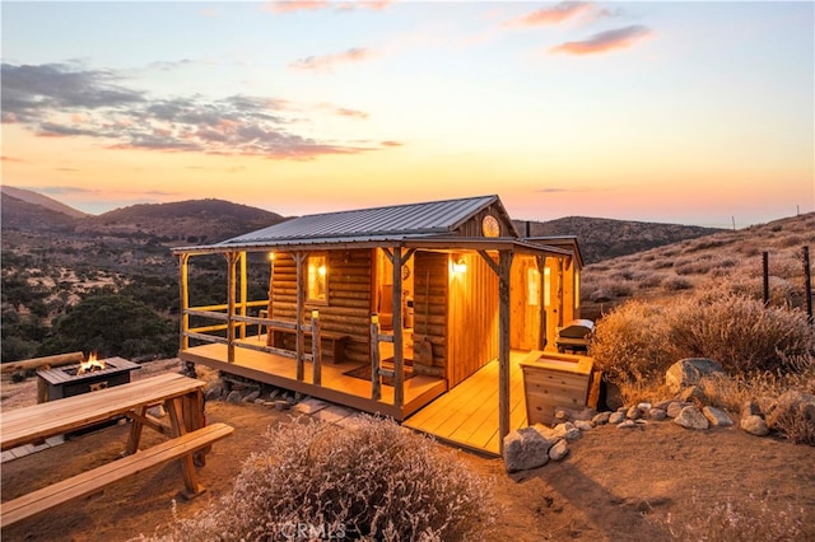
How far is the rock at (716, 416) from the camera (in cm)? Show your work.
Edges: (702, 407), (733, 424)
Actual size ~ 42.1 cm
Size in the image = sqrt((733 - 702)**2 + (424 - 407)**2) = 35 px
Focal length ~ 350 px
Depth = focal length * actual size / size in the image = 350 * 42.1 / 35 = 421.0 cm
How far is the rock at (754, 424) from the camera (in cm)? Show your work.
Edges: (739, 426), (768, 426)
Actual size ~ 32.1 cm
Size in the image = 768 - 739 = 29 px
Depth = focal length * actual size / size in the image = 350 * 32.1 / 29 = 387.4 cm
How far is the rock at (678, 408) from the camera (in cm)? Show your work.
Edges: (669, 417), (688, 402)
Actual size ~ 31.7 cm
Size in the image = sqrt((688 - 669)**2 + (417 - 402)**2) = 24 px
Depth = focal length * actual size / size in the image = 350 * 31.7 / 24 = 462.3 cm
